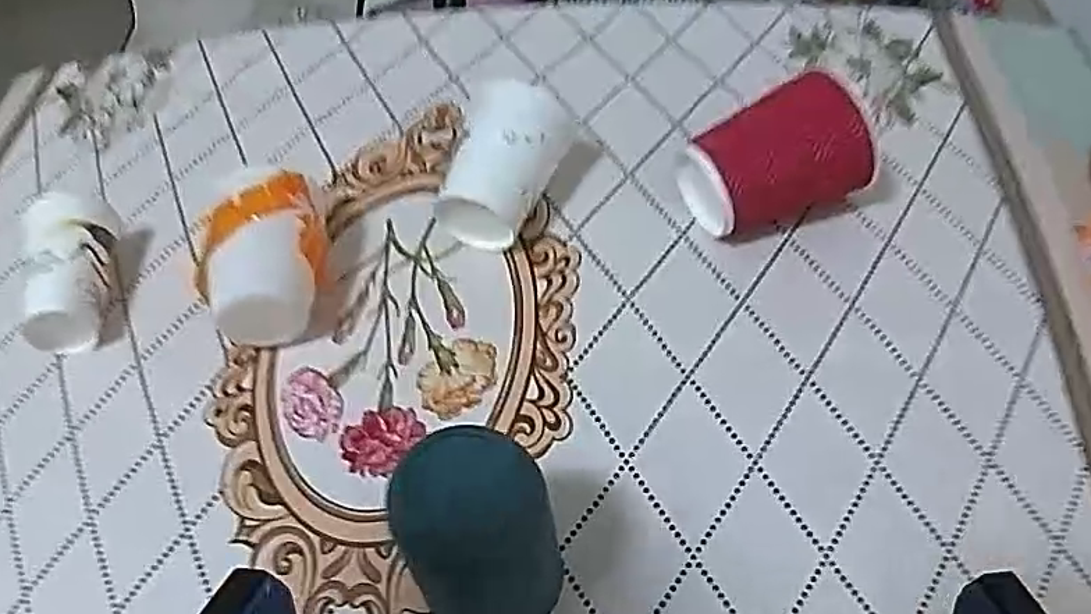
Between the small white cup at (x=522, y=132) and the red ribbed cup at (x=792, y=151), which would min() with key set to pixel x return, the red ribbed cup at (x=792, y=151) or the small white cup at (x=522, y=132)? the small white cup
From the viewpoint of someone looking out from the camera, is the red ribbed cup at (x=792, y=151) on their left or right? right
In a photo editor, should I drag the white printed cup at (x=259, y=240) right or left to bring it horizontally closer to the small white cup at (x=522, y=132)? right
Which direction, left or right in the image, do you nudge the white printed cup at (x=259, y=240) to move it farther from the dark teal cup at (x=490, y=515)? left
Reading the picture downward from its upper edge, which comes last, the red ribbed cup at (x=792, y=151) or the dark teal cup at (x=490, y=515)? the dark teal cup
